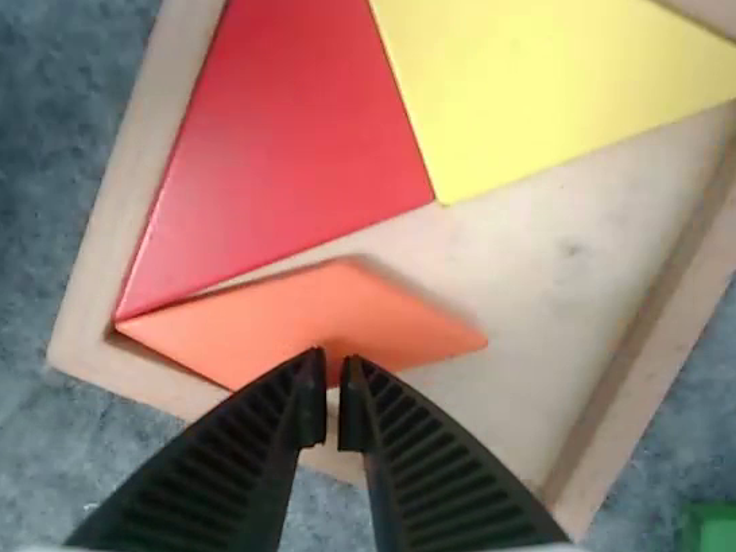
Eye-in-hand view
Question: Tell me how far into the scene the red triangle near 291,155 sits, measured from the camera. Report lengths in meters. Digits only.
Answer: 0.117

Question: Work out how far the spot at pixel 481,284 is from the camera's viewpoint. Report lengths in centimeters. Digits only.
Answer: 13.3

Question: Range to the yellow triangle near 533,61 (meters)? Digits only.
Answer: 0.115

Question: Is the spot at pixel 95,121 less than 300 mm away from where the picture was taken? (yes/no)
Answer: yes

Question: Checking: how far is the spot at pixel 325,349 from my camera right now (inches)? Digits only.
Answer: 5.1

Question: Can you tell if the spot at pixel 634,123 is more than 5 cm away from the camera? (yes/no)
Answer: yes

